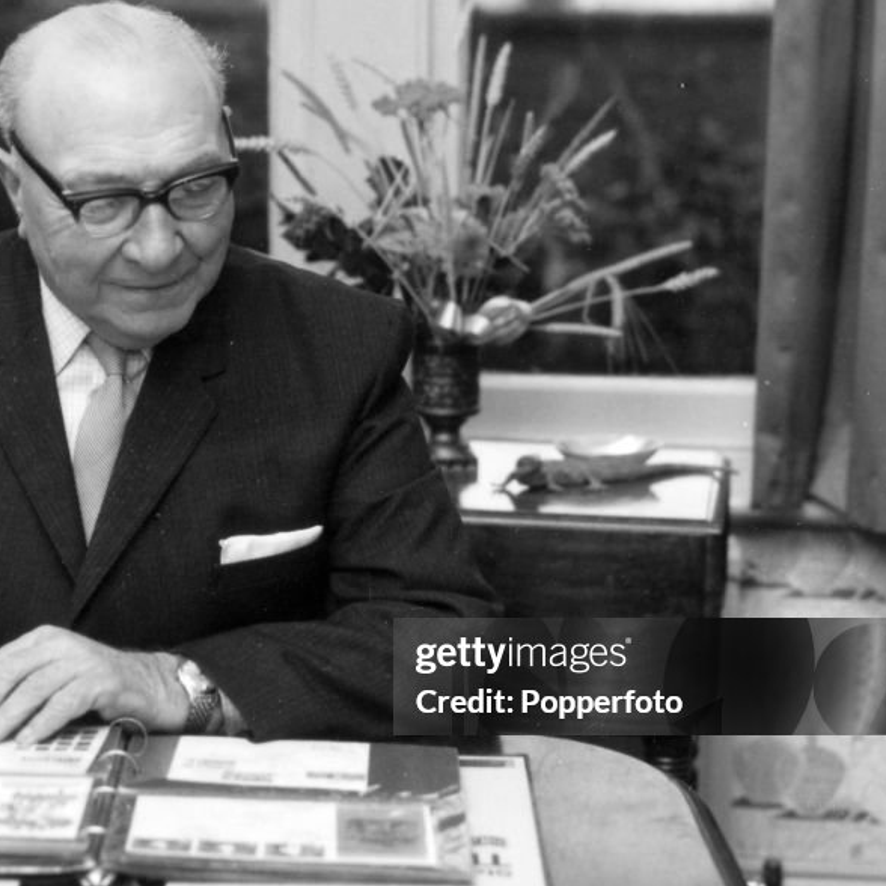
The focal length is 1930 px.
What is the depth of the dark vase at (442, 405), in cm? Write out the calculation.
Edges: (454, 334), (448, 482)
Physical span ≈ 20.6 cm
Span in the image = √((454 − 448)² + (482 − 334)²) = 148 px
Depth = focal length × physical span ÷ span in the image = 1930 × 20.6 ÷ 148 = 268.6 cm
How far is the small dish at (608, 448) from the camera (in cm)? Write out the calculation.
Edges: (556, 447), (659, 446)
Physical span ≈ 14.6 cm
Span in the image = √((659 − 556)² + (447 − 446)²) = 103 px
Depth = focal length × physical span ÷ span in the image = 1930 × 14.6 ÷ 103 = 273.6 cm
